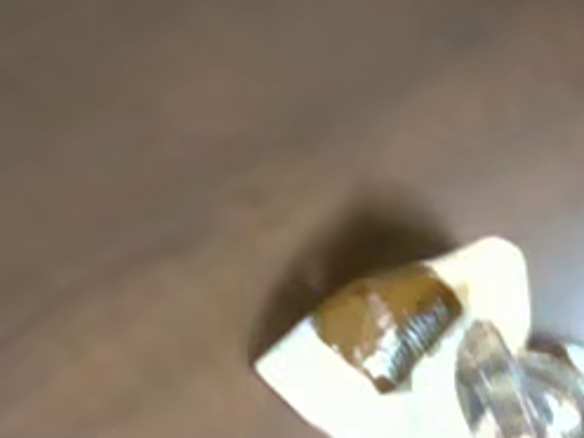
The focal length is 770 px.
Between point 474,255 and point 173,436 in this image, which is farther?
point 173,436

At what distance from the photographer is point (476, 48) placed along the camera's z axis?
0.437 m

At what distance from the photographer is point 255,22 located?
44.1 cm

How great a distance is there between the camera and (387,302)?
15.74 inches

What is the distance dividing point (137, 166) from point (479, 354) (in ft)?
0.701

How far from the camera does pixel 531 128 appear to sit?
1.428 feet

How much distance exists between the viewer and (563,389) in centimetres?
39.1

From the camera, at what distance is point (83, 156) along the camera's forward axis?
44.0cm

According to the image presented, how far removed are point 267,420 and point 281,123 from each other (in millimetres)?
168

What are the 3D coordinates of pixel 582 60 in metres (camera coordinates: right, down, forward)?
(0.172, -0.094, 0.436)

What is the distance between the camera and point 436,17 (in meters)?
0.438

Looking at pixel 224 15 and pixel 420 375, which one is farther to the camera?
pixel 224 15

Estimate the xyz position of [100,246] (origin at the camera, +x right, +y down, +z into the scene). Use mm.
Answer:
(-104, 15, 438)

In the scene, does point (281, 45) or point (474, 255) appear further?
point (281, 45)

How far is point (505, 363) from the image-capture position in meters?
0.396

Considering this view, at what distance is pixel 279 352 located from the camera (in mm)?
415

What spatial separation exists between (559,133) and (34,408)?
33.5 cm

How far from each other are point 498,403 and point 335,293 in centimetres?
10.9

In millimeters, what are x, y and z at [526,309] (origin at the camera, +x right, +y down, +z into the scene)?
(128, 49, 403)

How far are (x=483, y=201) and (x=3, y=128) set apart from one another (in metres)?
0.270

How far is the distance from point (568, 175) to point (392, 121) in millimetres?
109
